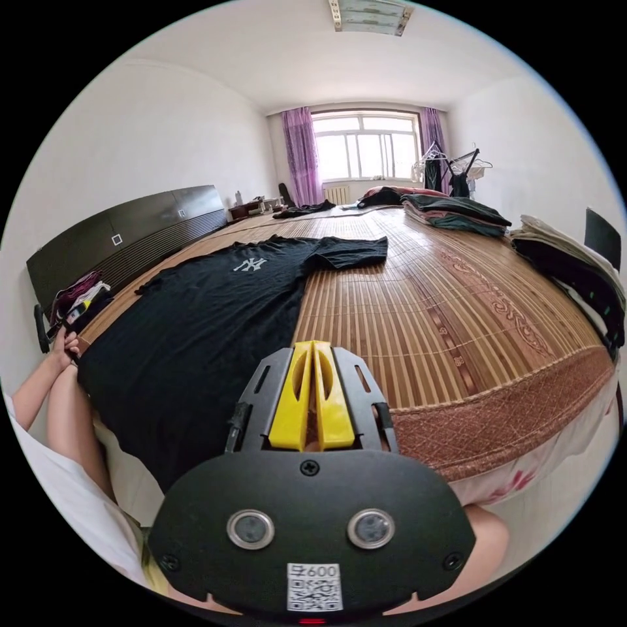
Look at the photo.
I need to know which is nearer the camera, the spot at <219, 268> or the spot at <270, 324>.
the spot at <270, 324>
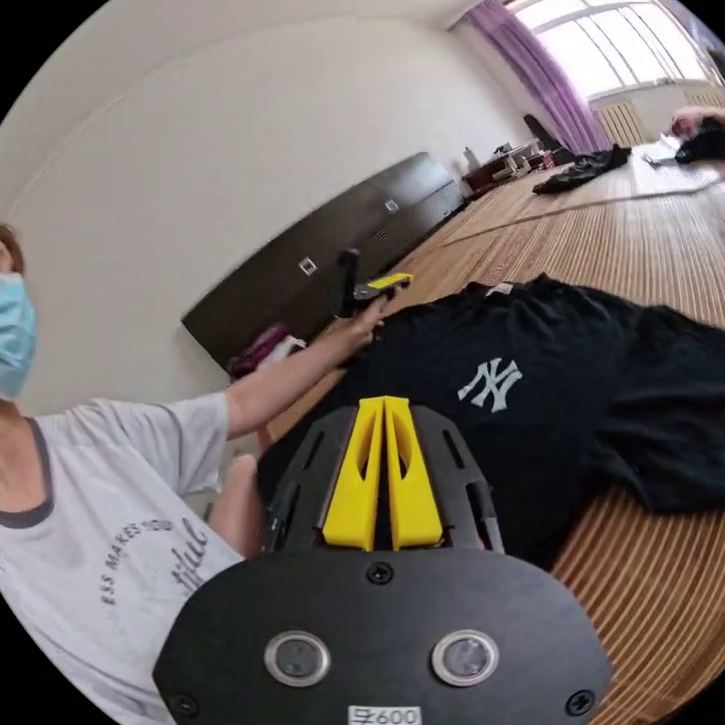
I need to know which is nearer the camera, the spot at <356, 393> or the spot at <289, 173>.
the spot at <356, 393>
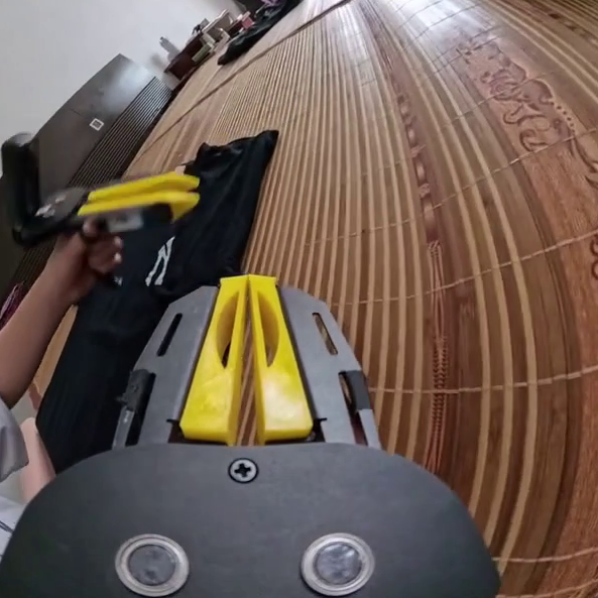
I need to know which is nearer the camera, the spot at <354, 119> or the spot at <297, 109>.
the spot at <354, 119>
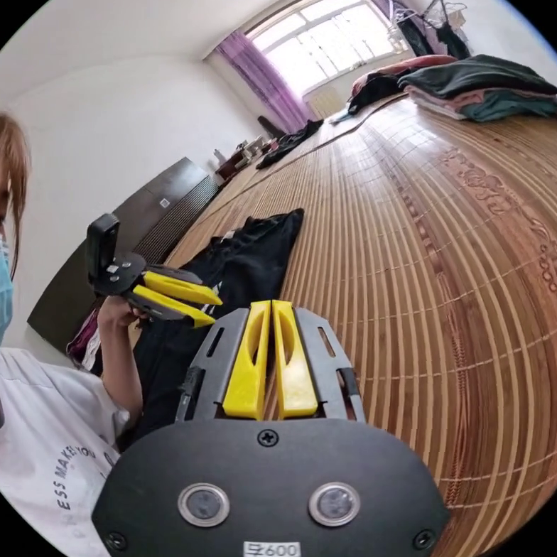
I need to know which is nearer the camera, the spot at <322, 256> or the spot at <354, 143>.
the spot at <322, 256>
